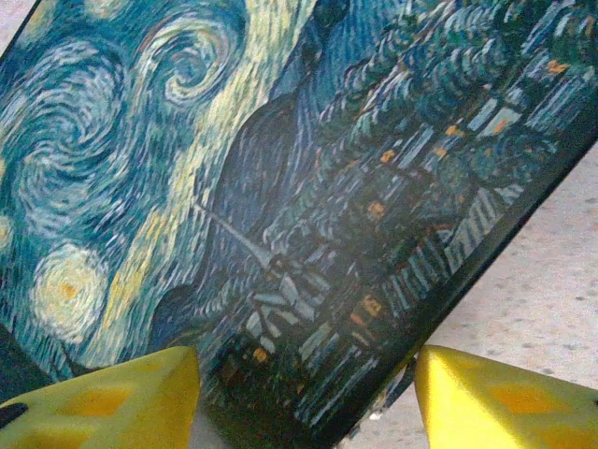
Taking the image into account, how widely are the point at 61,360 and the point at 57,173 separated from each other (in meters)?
0.063

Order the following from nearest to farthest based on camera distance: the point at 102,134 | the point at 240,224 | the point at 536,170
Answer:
the point at 536,170 → the point at 240,224 → the point at 102,134

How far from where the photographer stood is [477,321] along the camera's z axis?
0.513 feet

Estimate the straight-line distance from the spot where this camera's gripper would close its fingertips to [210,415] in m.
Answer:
0.031

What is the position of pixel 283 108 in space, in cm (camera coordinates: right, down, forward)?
(-0.5, -3.3, 9.9)

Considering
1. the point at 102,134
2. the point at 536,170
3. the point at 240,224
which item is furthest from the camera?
the point at 102,134

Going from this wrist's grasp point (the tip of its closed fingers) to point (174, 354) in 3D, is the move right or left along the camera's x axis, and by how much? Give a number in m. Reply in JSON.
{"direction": "left", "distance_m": 0.031}

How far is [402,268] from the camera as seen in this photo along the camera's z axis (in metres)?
0.086

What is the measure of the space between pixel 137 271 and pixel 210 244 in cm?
2.7

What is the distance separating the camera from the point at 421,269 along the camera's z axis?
0.277ft

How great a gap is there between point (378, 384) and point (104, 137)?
0.112m

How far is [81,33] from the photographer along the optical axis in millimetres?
128

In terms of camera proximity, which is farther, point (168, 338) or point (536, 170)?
point (168, 338)

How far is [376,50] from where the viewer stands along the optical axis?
0.303 ft

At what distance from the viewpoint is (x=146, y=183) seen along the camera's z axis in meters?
0.112

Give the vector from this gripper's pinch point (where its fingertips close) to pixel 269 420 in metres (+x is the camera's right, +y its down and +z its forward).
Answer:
(-0.009, 0.015, 0.001)

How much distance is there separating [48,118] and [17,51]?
34 millimetres

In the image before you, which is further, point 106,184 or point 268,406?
point 106,184

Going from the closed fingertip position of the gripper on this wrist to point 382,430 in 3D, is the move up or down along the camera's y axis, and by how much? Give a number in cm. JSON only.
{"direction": "down", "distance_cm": 5.6}

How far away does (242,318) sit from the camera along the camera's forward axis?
97 millimetres

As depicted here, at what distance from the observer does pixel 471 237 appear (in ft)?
0.269

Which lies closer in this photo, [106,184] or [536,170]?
[536,170]

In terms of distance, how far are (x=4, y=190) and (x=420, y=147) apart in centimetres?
14.6

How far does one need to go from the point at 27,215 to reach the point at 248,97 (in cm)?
9.2

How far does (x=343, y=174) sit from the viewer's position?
92mm

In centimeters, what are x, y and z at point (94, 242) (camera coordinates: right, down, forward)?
(-6.6, 0.5, 11.7)

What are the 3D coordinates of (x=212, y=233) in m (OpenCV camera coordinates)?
(-0.025, 0.001, 0.103)
